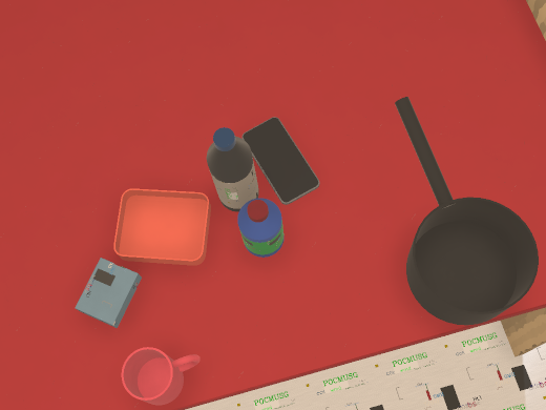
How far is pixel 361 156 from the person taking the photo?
1180 mm

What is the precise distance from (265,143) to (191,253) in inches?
8.67

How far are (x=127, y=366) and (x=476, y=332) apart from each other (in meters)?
1.135

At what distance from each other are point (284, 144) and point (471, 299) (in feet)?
1.251

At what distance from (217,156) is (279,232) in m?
0.156

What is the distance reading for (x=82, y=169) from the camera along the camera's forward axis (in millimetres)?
1199

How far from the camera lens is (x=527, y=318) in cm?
167.7

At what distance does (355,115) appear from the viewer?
47.48 inches

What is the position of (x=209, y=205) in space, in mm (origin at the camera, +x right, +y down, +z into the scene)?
(-102, 1, 1144)

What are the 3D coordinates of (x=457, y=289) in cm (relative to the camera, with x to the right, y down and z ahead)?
(27.7, 12.8, 109.3)

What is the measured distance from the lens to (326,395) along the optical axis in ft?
6.012

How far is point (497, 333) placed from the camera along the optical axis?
6.122 ft

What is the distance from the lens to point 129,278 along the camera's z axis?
1100mm

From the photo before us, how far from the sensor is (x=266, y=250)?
1097 millimetres

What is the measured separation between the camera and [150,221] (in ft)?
3.797

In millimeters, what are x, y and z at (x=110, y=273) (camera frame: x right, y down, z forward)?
(-254, 107, 1104)

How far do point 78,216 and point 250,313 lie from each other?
33.2 cm
